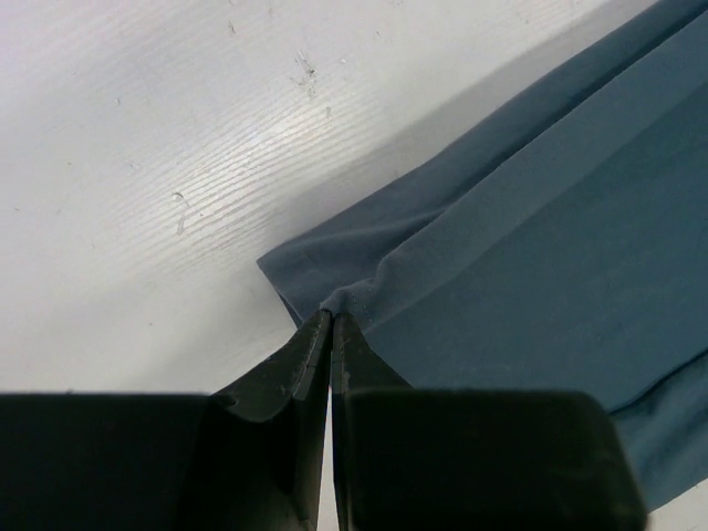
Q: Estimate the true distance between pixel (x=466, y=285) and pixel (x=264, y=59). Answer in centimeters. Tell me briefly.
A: Roughly 16.6 cm.
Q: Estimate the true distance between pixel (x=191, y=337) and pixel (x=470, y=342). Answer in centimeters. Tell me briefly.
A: My estimate is 16.4 cm.
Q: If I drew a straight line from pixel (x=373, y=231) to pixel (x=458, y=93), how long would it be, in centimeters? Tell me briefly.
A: Estimated: 9.0 cm.
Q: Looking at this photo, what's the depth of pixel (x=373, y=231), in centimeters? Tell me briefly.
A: 23.5 cm or so.
